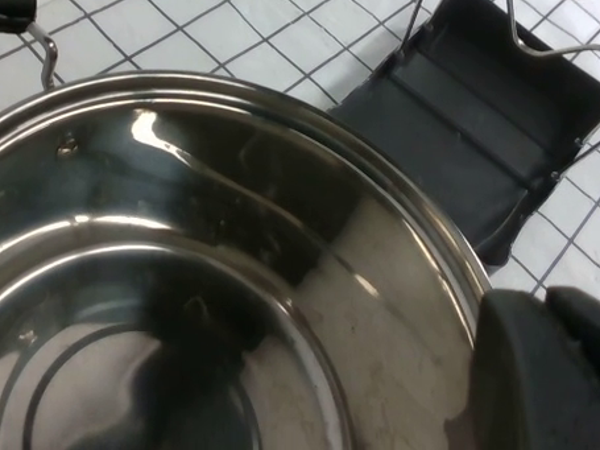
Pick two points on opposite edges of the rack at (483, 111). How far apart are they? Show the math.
Physical size ≈ 16.7 cm
Opposite edges: (415, 0), (578, 161)
Size in pixels = √((578 − 415)² + (161 − 0)²) = 229 px
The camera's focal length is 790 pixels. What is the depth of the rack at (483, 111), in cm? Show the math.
Depth = focal length × physical size ÷ size in pixels = 790 × 16.7 ÷ 229 = 57.6 cm
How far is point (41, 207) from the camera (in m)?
0.35
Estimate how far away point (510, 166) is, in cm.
52.3
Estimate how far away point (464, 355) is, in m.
0.31
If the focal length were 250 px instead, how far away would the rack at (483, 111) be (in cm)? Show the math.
Depth = focal length × physical size ÷ size in pixels = 250 × 16.7 ÷ 229 = 18.2 cm
